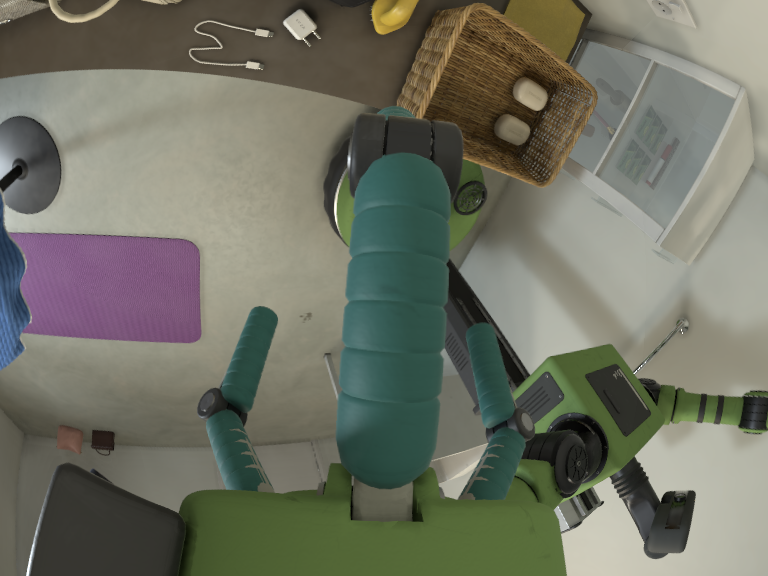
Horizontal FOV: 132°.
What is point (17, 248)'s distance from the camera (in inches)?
15.24

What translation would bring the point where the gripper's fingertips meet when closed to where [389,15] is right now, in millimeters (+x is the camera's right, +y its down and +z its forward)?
(10, -388, 239)

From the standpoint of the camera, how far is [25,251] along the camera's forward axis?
77.5 cm

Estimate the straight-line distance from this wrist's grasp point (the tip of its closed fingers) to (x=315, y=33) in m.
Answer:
0.478

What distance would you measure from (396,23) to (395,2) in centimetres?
4.3

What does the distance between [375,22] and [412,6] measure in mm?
68

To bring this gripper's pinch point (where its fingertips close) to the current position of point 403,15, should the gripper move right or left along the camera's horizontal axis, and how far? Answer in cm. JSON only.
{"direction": "right", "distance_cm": 3.0}

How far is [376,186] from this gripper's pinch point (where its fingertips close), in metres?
0.090

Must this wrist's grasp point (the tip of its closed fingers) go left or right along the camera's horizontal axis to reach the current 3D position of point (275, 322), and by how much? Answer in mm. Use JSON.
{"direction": "left", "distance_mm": 46}

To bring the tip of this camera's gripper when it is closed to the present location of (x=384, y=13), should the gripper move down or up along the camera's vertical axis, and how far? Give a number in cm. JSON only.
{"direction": "up", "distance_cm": 41.1}

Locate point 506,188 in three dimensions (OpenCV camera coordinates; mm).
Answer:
(570, -463, 1436)

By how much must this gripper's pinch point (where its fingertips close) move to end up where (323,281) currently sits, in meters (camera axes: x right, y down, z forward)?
(-0.267, -0.023, 1.340)

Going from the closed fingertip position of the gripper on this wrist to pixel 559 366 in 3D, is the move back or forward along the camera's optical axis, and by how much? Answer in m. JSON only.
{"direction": "forward", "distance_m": 0.347}

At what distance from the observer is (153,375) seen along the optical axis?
1500 millimetres

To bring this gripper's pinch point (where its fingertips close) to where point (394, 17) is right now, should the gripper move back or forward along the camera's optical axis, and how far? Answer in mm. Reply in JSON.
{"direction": "forward", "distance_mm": 239}

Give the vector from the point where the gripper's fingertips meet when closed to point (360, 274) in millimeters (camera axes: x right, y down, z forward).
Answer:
(-1, 4, -90)

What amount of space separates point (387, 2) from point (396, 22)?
0.143ft

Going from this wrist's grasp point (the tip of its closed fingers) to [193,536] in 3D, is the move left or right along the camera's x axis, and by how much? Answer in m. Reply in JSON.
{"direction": "left", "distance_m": 0.026}

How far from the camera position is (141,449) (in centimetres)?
194.9

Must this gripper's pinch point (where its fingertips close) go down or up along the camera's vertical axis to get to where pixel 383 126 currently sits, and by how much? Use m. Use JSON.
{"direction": "up", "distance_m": 0.017}
